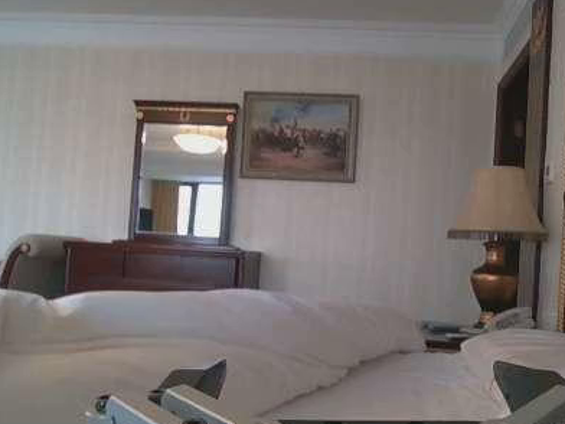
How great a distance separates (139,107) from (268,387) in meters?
3.244

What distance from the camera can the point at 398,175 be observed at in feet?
12.358

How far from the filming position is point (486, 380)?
1372 mm

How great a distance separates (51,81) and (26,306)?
12.074 feet

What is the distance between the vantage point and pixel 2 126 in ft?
13.878

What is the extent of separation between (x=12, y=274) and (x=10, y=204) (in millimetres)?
976

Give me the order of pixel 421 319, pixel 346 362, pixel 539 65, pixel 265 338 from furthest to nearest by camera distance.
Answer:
pixel 421 319, pixel 539 65, pixel 346 362, pixel 265 338

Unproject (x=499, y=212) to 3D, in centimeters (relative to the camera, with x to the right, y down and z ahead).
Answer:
(91.7, 0.2, 231.4)

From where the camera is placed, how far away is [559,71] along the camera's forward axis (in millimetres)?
2376

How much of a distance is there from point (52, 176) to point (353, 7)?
2376mm

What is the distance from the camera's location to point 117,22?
4.139 m

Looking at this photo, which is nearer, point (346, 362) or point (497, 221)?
point (346, 362)

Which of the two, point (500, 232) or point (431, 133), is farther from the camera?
point (431, 133)

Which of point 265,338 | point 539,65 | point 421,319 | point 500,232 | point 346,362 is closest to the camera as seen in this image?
point 265,338

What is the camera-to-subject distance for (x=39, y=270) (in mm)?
3530

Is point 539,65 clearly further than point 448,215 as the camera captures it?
No

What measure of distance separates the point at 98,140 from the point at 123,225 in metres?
0.626

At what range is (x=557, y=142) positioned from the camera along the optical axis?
233.4 centimetres

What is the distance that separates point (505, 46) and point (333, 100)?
1.179m

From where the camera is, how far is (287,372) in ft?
3.792

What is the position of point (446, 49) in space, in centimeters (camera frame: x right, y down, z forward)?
(110.9, -109.6, 378.3)

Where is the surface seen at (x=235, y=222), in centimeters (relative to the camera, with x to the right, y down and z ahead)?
(-31.1, 7.8, 391.8)

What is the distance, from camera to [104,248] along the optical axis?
140.36 inches
